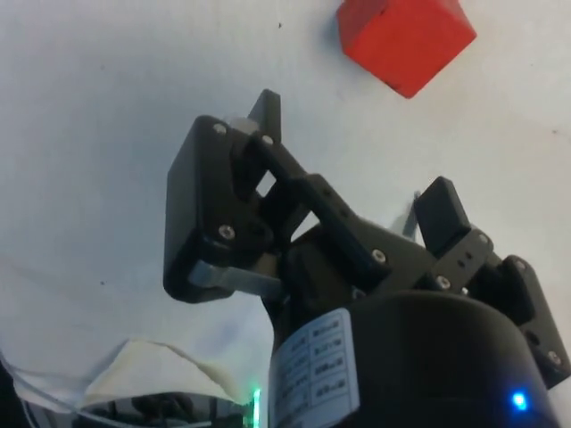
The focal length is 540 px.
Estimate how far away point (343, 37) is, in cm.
29.2
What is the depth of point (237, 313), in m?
0.517
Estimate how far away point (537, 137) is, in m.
0.378
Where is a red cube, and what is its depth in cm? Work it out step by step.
Location: (406, 40)
Edges: (342, 49), (463, 49)
Size in the image = 463 - 342 = 121 px
Actual size ~ 6.1 cm
Depth = focal length * actual size / size in the image = 540 * 6.1 / 121 = 27.2 cm
